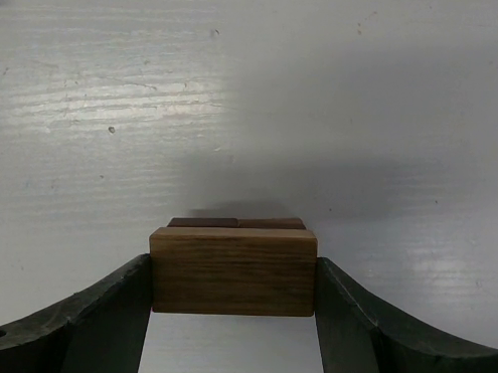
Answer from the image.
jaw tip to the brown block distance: 9 millimeters
